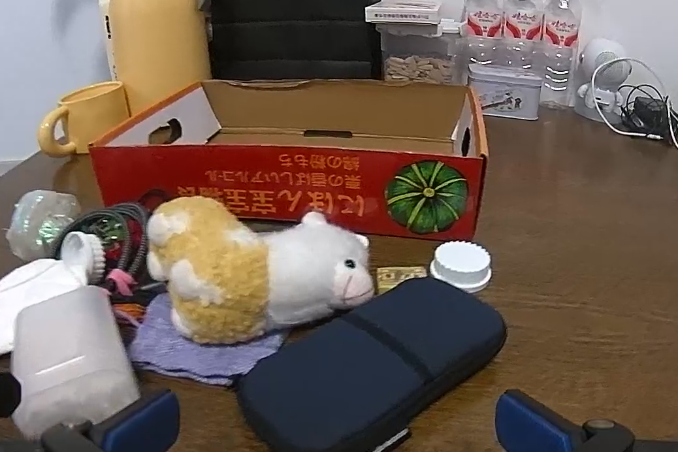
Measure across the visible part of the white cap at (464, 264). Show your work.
Real size: about 4.1 cm
Edges: (434, 252), (491, 276)
Size in the image = sqrt((491 - 434)^2 + (276 - 252)^2) = 62 px
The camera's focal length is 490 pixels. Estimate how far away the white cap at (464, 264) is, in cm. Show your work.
Depth = focal length * real size / size in the image = 490 * 4.1 / 62 = 32.4 cm
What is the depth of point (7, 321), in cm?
27.0
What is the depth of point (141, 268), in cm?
31.1
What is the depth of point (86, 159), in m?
0.561
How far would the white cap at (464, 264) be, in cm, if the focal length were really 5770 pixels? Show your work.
Depth = focal length * real size / size in the image = 5770 * 4.1 / 62 = 381.6 cm
